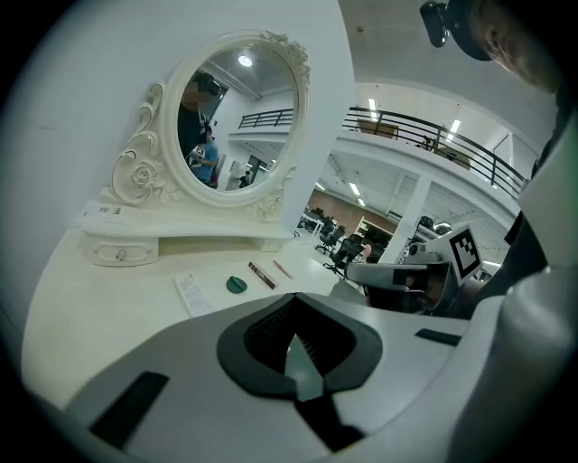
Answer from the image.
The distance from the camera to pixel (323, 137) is 0.74 m.
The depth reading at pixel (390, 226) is 4.45 m.
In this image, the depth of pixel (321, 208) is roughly 5.24 m.
